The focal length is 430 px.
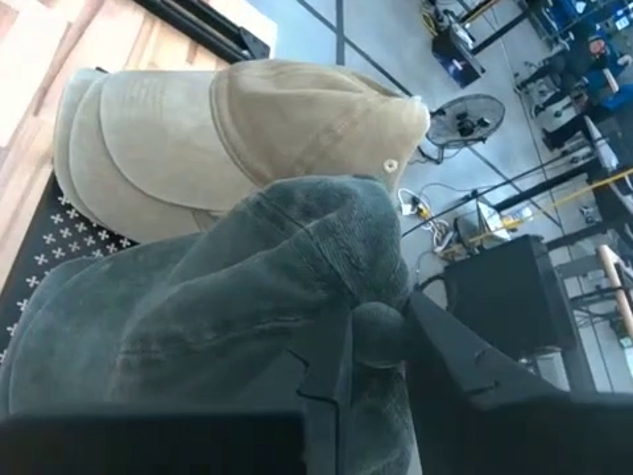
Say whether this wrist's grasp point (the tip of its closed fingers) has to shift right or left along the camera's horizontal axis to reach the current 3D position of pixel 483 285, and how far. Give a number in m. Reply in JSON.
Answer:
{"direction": "right", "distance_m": 0.889}

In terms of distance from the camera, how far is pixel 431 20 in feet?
14.54

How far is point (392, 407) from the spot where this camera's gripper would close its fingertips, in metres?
0.03

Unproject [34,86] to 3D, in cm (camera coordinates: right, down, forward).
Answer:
(-30.5, -16.4, 47.6)

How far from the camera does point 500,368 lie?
6.7cm

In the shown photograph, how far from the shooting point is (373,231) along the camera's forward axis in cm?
11.4

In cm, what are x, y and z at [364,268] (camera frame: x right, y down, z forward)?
(1.3, 0.8, 11.1)

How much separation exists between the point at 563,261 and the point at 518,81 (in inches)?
121.04

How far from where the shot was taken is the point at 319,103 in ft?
0.83

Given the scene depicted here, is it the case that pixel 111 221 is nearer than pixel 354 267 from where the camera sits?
No

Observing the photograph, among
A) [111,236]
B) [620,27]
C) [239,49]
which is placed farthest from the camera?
[620,27]

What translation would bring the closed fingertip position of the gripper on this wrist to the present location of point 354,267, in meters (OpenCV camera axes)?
(-0.005, -0.012, 0.002)

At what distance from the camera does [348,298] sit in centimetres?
10.9

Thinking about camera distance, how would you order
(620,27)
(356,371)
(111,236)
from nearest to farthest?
(356,371), (111,236), (620,27)

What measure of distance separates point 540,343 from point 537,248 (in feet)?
1.66

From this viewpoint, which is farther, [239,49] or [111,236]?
[239,49]

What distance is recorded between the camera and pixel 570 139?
174.25 inches

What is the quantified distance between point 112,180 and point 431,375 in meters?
0.28

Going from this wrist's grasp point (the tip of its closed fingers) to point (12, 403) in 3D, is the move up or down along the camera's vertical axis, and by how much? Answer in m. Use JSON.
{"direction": "down", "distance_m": 0.060}

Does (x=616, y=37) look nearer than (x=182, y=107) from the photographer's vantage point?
No

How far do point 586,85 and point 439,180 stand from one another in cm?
254.0

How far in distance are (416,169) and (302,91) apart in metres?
2.68

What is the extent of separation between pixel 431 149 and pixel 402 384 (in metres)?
3.17

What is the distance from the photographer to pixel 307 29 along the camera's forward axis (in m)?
2.68

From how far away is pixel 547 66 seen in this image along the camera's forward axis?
450.5 centimetres

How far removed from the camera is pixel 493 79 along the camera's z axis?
451.0cm

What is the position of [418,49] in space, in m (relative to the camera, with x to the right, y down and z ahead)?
(0.942, -1.723, 3.894)
